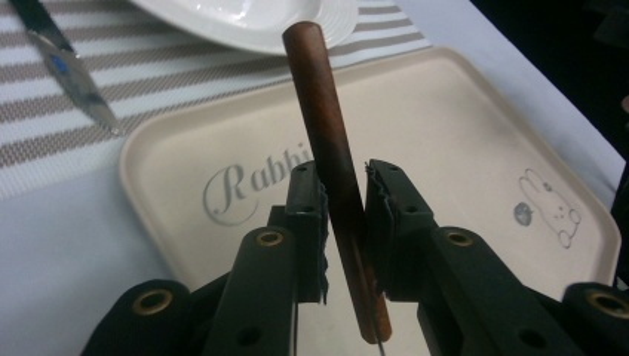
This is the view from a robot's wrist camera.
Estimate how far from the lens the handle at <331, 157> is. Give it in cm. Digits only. 9.1
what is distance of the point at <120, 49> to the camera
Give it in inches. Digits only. 7.5
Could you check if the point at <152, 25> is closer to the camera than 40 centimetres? yes
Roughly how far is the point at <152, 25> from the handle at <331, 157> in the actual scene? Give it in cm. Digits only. 18.7
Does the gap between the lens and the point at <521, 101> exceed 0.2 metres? yes
